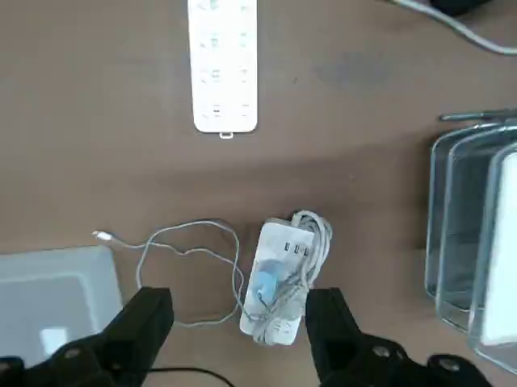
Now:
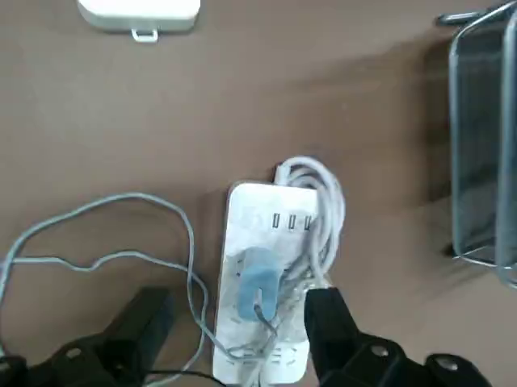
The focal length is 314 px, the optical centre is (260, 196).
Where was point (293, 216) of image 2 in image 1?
[297, 246]
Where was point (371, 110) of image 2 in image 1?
[372, 180]
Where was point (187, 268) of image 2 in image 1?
[233, 263]
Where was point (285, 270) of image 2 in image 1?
[289, 276]
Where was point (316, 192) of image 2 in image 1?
[314, 235]
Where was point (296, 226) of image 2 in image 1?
[298, 252]
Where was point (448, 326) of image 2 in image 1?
[428, 344]
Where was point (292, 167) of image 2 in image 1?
[302, 215]
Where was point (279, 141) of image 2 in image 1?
[301, 196]
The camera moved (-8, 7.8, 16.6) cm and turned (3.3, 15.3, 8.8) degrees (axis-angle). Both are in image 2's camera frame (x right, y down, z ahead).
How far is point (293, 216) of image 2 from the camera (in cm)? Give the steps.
Same point in image 1: (297, 246)
Lens distortion: small
Corrected for the turn = (297, 246) rotated by (-3.3, -15.3, -8.8) degrees = (222, 265)
Disparity in x = 222 - 293 = -71 px
Pixels from centre = 222 - 260 = -38 px
Depth = (focal length * move right - pixels from centre * move ahead) / disparity = (314 * (-8) - (-38) * 16.6) / (-71) = (-2512 - (-630.8)) / (-71) = -1881.2 / (-71) = 26.5 cm
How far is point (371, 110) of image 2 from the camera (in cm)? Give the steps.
Same point in image 1: (372, 180)
Lens distortion: small
Corrected for the turn = (372, 180) rotated by (-3.3, -15.3, -8.8) degrees = (282, 189)
Disparity in x = 282 - 371 = -89 px
Pixels from centre = 282 - 260 = 22 px
Depth = (focal length * move right - pixels from centre * move ahead) / disparity = (314 * (-8) - 22 * 16.6) / (-89) = (-2512 - 365.2) / (-89) = -2877.2 / (-89) = 32.3 cm
